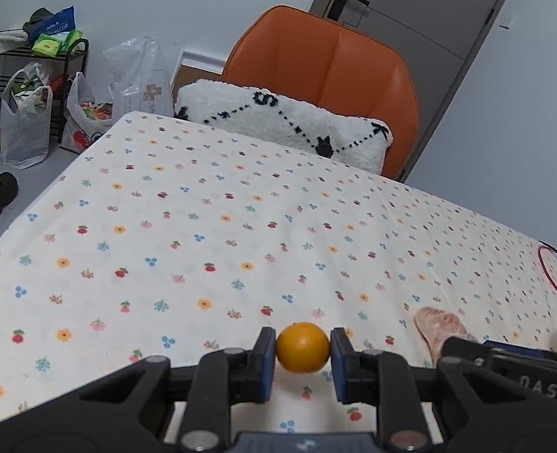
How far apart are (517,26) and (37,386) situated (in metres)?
1.984

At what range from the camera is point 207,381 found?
84 mm

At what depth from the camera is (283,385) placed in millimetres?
170

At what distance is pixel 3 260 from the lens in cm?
16.2

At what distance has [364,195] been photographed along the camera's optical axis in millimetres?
381

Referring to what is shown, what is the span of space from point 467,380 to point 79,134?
1.762m

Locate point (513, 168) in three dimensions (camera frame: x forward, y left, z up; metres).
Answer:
(1.202, -0.945, 0.252)

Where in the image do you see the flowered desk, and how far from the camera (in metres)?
(194,239), 0.237 metres

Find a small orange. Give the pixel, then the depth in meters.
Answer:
(302,346), 0.138 meters

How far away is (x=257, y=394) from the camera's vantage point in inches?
3.90

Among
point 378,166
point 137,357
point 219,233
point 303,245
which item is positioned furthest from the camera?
point 378,166

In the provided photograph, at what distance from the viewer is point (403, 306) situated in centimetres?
25.3

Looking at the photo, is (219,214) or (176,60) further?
(176,60)

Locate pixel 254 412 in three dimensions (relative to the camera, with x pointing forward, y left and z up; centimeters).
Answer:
(15.2, 1.3, -8.8)

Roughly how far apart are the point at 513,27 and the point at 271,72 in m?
1.442

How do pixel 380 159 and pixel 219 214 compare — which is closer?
pixel 219 214

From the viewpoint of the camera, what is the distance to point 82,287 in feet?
0.570

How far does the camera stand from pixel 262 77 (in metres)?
0.705

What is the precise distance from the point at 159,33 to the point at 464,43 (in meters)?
1.542
